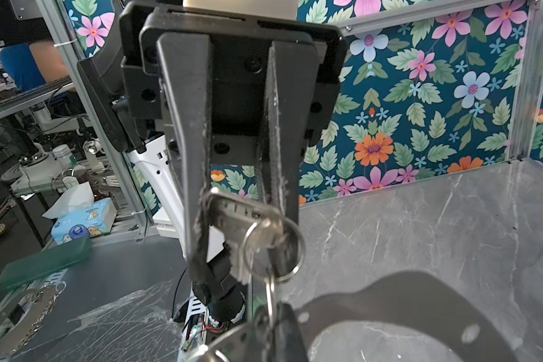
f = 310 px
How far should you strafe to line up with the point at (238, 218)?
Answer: Left: 0.9 cm.
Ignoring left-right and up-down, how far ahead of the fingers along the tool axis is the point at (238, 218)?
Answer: 1.1 cm.
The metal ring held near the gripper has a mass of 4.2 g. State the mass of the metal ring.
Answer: The metal ring has a mass of 4.2 g.
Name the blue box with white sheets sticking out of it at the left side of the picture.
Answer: A tissue box
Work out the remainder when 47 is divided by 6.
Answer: The remainder is 5.
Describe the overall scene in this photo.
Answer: A dark gripper holds a metal key on a ring, blurred in the foreground, above a grey marbled surface. Behind it is a metal frame with a colorful floral backdrop. On the left is a cluttered work area with a tissue box and various equipment.
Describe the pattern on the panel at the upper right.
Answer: It has pink, orange and pale blue flowers with green leaves on a dark teal background.
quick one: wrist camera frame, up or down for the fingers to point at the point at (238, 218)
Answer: Up.
